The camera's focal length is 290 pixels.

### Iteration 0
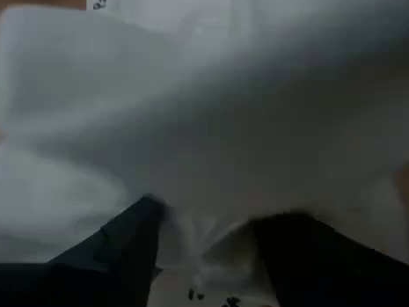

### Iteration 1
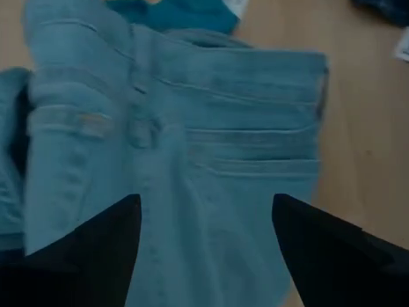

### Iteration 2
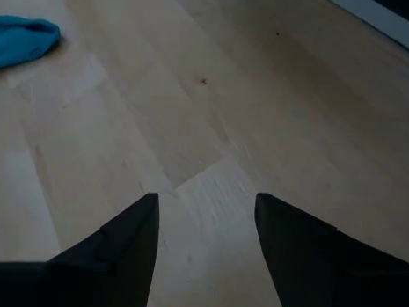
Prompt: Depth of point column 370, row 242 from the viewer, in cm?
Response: 15.7 cm

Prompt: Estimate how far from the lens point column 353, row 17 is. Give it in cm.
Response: 22.3 cm

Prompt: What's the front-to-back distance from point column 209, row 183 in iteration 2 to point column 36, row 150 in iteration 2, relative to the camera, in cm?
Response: 4.0 cm

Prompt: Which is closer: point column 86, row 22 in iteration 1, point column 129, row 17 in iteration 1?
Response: Point column 86, row 22 in iteration 1

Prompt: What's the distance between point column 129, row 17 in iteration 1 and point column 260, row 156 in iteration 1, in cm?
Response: 21.0 cm

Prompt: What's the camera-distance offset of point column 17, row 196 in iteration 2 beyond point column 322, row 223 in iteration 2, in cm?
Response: 12.9 cm

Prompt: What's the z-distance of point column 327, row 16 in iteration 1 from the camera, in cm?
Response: 33.1 cm

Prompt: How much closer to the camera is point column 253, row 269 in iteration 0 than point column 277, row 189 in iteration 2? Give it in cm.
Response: 7.7 cm

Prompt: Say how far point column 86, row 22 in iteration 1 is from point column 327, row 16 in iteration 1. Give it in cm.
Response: 26.7 cm

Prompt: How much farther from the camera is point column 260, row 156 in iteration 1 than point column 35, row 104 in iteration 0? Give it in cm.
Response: 13.6 cm

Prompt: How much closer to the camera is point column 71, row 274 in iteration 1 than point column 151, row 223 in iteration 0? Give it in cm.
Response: 3.2 cm

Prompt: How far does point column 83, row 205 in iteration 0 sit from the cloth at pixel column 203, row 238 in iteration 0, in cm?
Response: 5.0 cm

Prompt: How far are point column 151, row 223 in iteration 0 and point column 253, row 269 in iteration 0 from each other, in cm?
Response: 4.2 cm

